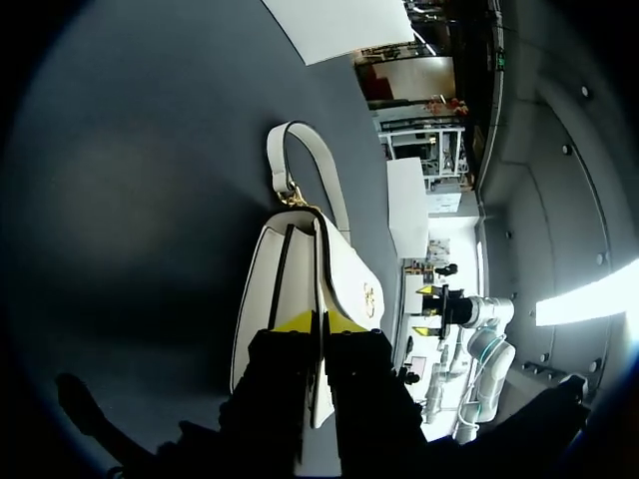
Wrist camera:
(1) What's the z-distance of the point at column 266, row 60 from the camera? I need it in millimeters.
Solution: It's 149 millimeters away.
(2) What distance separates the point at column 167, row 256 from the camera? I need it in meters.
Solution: The point at column 167, row 256 sits about 0.087 meters away.
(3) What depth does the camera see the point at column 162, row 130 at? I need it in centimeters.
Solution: 7.8 centimeters, roughly.
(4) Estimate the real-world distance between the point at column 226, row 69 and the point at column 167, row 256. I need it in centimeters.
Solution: 13.9 centimeters
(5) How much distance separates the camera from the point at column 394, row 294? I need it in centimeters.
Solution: The point at column 394, row 294 sits about 89.9 centimeters away.
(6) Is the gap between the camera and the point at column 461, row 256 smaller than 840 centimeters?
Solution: Yes
